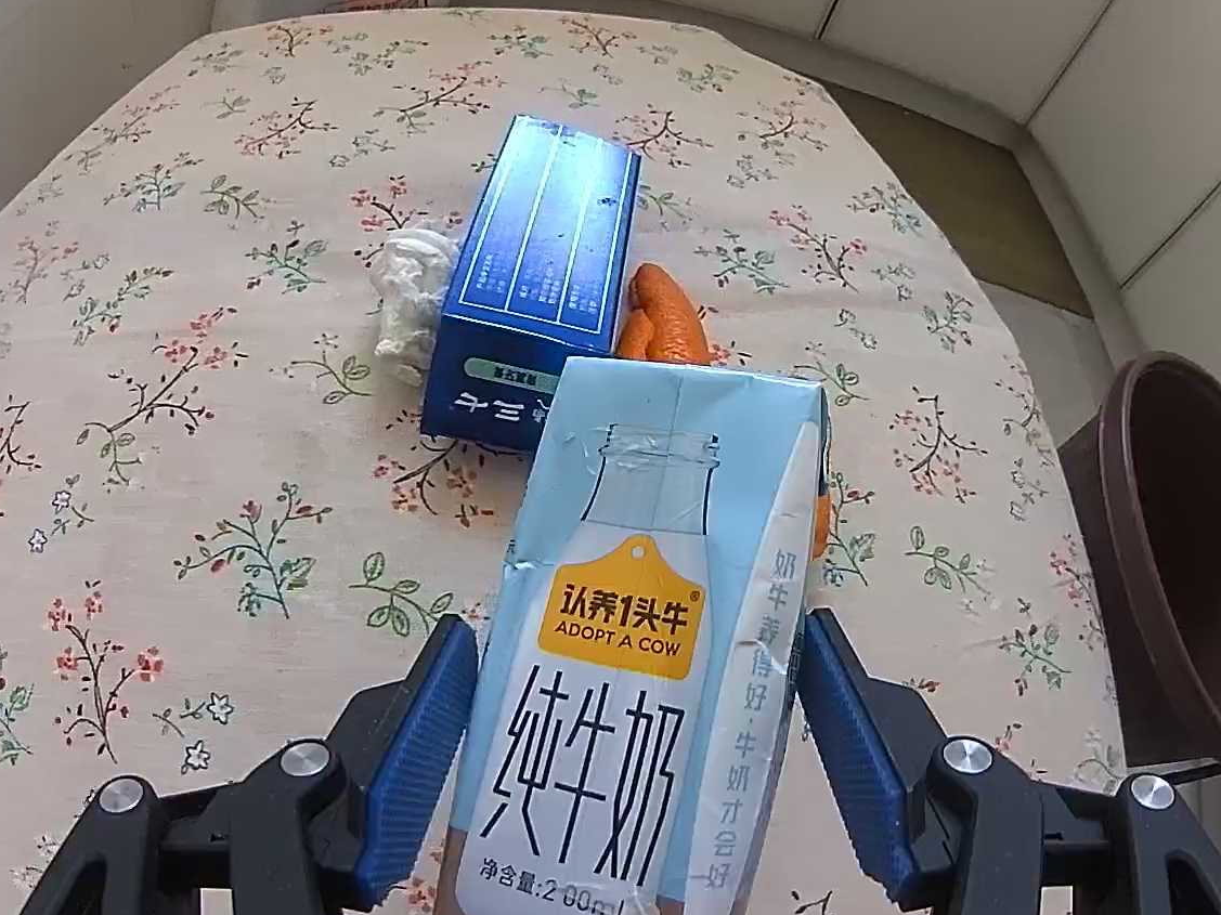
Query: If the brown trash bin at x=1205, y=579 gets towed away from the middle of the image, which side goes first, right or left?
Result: Right
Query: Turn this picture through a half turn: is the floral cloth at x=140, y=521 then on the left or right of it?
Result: Right
